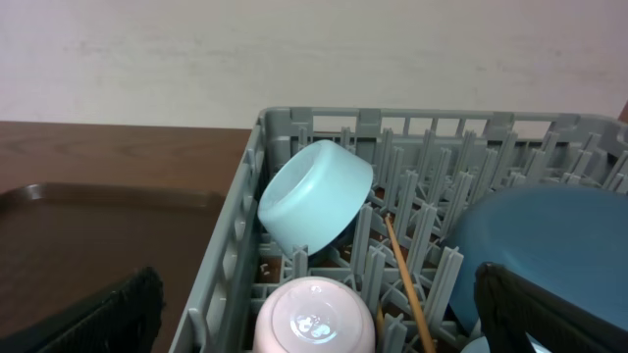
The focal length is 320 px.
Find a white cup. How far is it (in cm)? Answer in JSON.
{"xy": [314, 319], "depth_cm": 15.0}
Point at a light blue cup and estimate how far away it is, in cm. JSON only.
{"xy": [314, 197], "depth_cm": 25.0}
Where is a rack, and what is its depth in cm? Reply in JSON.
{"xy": [245, 197], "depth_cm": 28.1}
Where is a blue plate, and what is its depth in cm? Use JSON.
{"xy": [549, 246], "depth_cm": 21.5}
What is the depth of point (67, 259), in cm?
31.9
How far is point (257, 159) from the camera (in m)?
0.348
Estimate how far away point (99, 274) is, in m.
0.304
